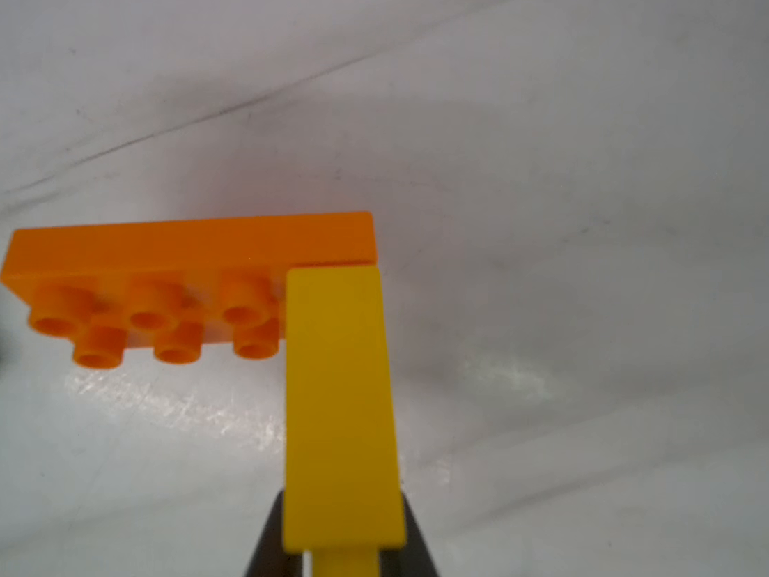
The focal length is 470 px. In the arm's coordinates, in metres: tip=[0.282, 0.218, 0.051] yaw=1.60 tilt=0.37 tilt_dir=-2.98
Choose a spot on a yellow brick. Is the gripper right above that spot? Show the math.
Yellow brick: at (342, 472)
Spot straight below the gripper: (349, 430)
Gap right in the picture: about 0.001 m
Gap up in the picture: about 0.024 m (as if seen from straight overhead; perspective puts the point's pixel below the landing spot)
Picture right, in the arm's axes = (cos(yaw), sin(yaw)) = (cos(1.60), sin(1.60)) = (-0.029, 1.000)
Picture up, in the arm's axes = (-sin(yaw), cos(yaw)) = (-1.000, -0.029)
Move = gap right * picture right + gap up * picture up = 0.001 * (-0.029, 1.000) + 0.024 * (-1.000, -0.029) = (-0.024, 0.000) m
Target = tip + move = (0.282, 0.218) + (-0.024, 0.000) = (0.258, 0.218) m
Length of the move = sqrt((-0.024)^2 + 0.000^2) = 0.024 m
Lined up (within 0.02 m)? 0.024 >= 0.02, so no
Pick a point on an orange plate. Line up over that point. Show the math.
Orange plate: at (170, 286)
Spot straight below the gripper: (349, 430)
Gap right in the picture: about -0.033 m
Gap up in the picture: about 0.046 m
Picture right, in the arm's axes = (cos(yaw), sin(yaw)) = (cos(1.60), sin(1.60)) = (-0.029, 1.000)
Picture up, in the arm's axes = (-sin(yaw), cos(yaw)) = (-1.000, -0.029)
Move = gap right * picture right + gap up * picture up = -0.033 * (-0.029, 1.000) + 0.046 * (-1.000, -0.029) = (-0.045, -0.034) m
Target = tip + move = (0.282, 0.218) + (-0.045, -0.034) = (0.237, 0.184) m
Length of the move = sqrt((-0.045)^2 + (-0.034)^2) = 0.056 m
Already lined up (within 0.02 m)? 0.056 >= 0.02, so no
